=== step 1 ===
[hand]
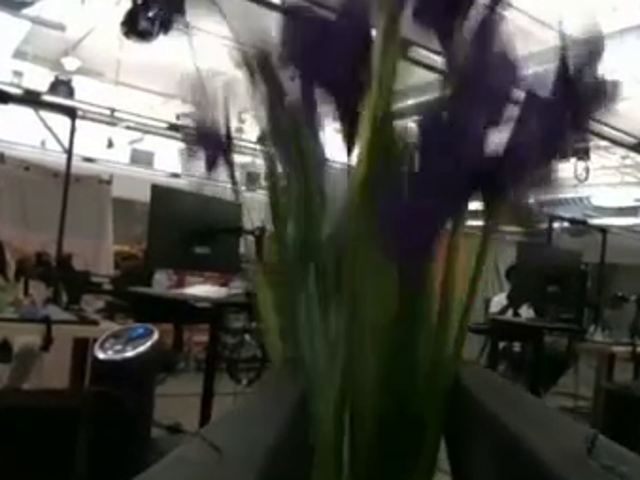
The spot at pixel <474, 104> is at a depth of 9 centimetres.
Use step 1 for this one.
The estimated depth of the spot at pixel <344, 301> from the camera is 9 centimetres.
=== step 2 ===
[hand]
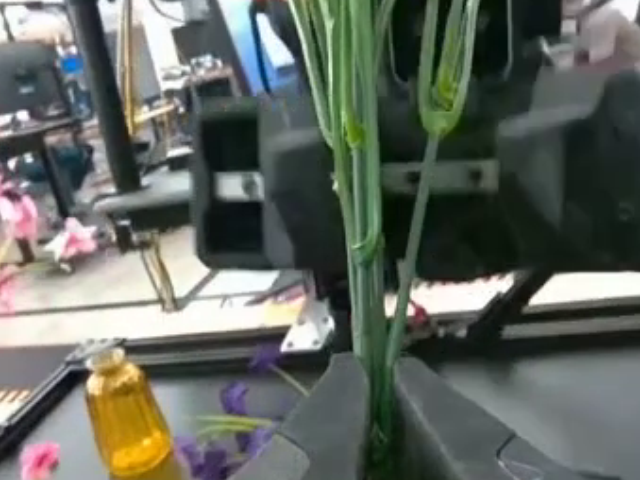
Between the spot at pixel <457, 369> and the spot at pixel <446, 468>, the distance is 57 centimetres.
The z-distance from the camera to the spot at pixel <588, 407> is 51 centimetres.
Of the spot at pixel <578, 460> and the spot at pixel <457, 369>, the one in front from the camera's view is the spot at pixel <578, 460>.
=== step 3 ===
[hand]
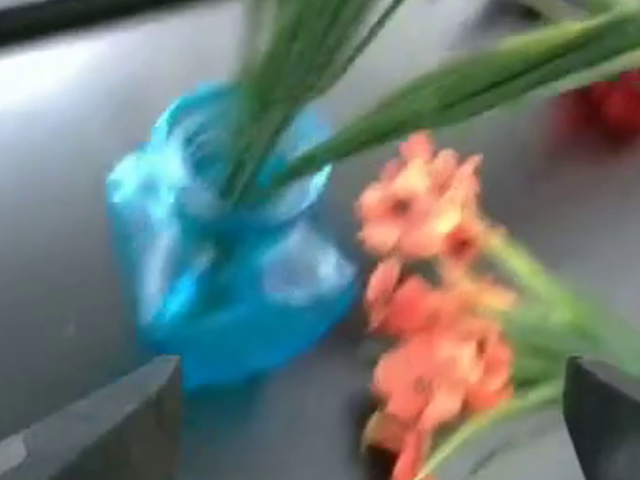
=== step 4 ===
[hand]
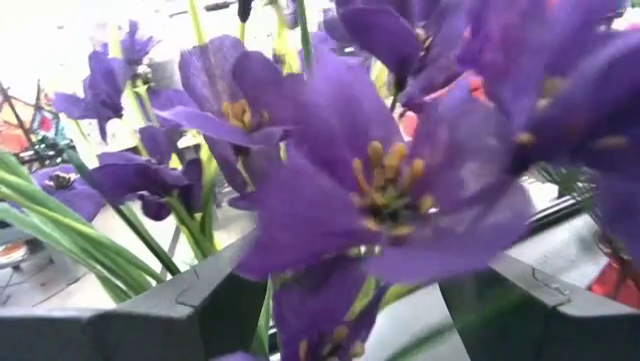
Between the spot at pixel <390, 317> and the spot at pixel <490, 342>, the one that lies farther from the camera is the spot at pixel <390, 317>.
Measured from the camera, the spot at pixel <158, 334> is 5 centimetres away.
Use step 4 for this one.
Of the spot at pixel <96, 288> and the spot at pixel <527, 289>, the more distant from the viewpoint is the spot at pixel <96, 288>.
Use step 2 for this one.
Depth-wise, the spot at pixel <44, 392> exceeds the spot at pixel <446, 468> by 64 centimetres.
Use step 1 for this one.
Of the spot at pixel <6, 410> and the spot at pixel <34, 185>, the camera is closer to the spot at pixel <6, 410>.
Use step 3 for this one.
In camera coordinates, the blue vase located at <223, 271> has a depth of 18 centimetres.
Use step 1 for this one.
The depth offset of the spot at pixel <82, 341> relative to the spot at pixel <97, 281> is -41 centimetres.
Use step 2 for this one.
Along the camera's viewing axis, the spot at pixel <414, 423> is 8 centimetres out.
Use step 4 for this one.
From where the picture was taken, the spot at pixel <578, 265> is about 41 centimetres away.
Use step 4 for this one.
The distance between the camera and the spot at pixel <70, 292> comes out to 221 centimetres.
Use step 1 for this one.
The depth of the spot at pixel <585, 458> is 7 centimetres.
